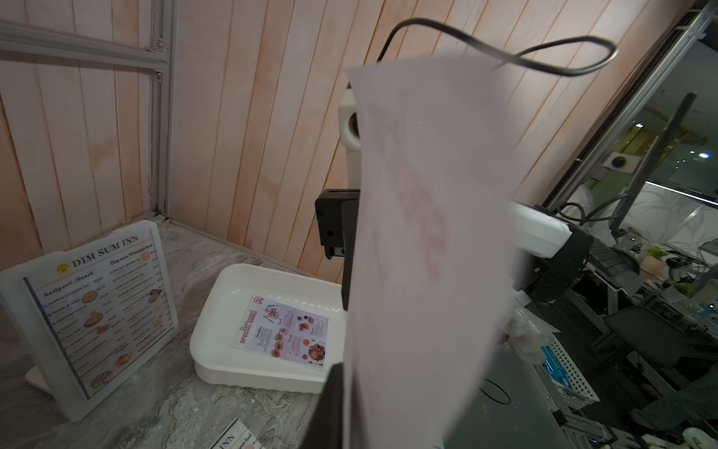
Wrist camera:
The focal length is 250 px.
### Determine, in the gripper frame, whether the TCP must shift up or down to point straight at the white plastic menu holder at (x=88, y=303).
down

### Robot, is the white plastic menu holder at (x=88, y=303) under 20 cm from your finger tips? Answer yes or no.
no

